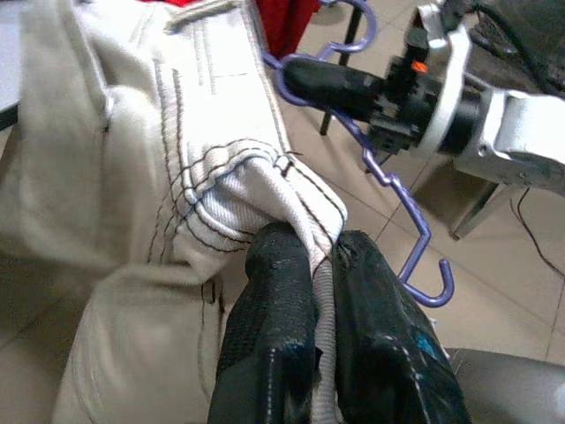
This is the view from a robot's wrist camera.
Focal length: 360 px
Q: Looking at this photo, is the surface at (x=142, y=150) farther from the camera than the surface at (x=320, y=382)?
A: yes
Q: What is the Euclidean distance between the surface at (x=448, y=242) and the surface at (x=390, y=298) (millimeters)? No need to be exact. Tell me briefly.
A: Roughly 1124 millimeters.
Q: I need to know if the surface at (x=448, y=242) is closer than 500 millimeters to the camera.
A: no
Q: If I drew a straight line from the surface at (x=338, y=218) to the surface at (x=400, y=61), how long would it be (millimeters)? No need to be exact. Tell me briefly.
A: Close to 175 millimeters.
